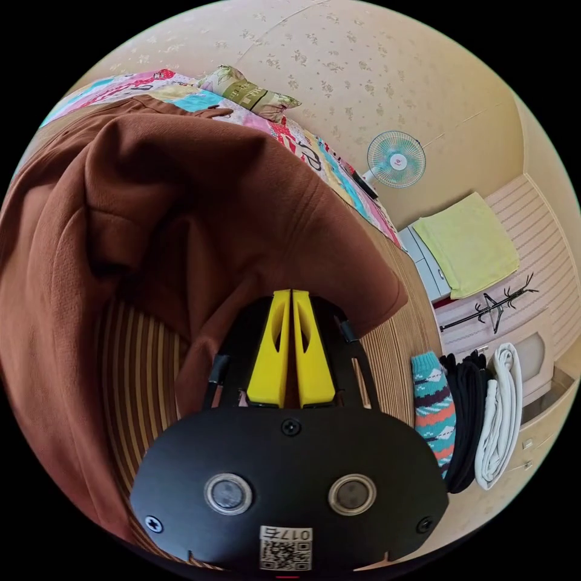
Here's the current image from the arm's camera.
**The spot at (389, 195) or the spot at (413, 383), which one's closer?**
The spot at (413, 383)

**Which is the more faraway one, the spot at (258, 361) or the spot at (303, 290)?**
The spot at (303, 290)

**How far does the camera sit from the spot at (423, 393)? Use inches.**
9.2 inches

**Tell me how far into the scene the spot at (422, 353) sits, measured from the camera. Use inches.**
14.2 inches

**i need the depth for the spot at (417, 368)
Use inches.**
10.4 inches

